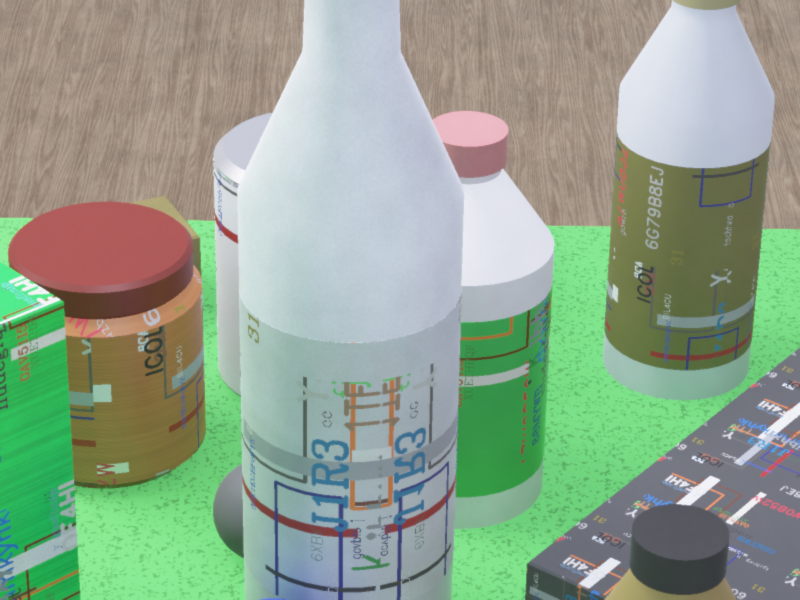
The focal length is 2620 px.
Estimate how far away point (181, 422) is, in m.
1.050
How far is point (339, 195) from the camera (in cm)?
84.4
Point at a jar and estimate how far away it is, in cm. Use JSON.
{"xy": [123, 335], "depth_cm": 101.3}
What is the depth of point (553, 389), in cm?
112.4
